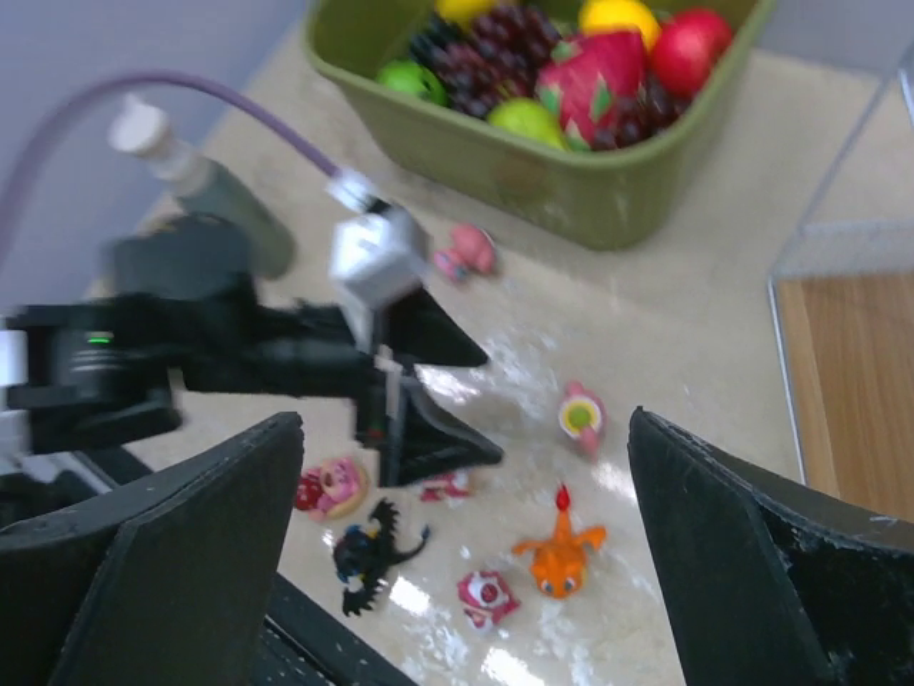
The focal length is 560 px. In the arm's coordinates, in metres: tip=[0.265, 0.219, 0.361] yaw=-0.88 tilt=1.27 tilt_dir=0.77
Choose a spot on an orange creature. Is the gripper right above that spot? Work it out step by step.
Orange creature: at (560, 558)
Where the gripper would land: (567, 528)
Error right in the picture ≈ -0.003 m
Error up in the picture ≈ -0.024 m
Picture right, in the arm's axes = (cos(yaw), sin(yaw)) = (cos(-0.88), sin(-0.88)) = (0.637, -0.771)
Picture up, in the arm's axes = (-sin(yaw), cos(yaw)) = (0.771, 0.637)
Move = error right · picture right + error up · picture up = -0.003 · (0.637, -0.771) + (-0.024) · (0.771, 0.637) = (-0.020, -0.013) m
New position = tip + move = (0.265, 0.219) + (-0.020, -0.013) = (0.245, 0.206) m
Length of the move = √((-0.020)² + (-0.013)²) = 0.024 m
Lined up (within 0.02 m)? 0.024 ≥ 0.02, so no
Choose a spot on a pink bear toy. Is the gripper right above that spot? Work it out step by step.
Pink bear toy: at (471, 253)
Where the gripper would land: (567, 528)
Error right in the picture ≈ -0.074 m
Error up in the picture ≈ 0.256 m
Picture right, in the arm's axes = (cos(yaw), sin(yaw)) = (cos(-0.88), sin(-0.88)) = (0.637, -0.771)
Picture up, in the arm's axes = (-sin(yaw), cos(yaw)) = (0.771, 0.637)
Move = error right · picture right + error up · picture up = -0.074 · (0.637, -0.771) + 0.256 · (0.771, 0.637) = (0.150, 0.220) m
New position = tip + move = (0.265, 0.219) + (0.150, 0.220) = (0.415, 0.439) m
Length of the move = √(0.150² + 0.220²) = 0.266 m
Lined up (within 0.02 m)? 0.266 ≥ 0.02, so no
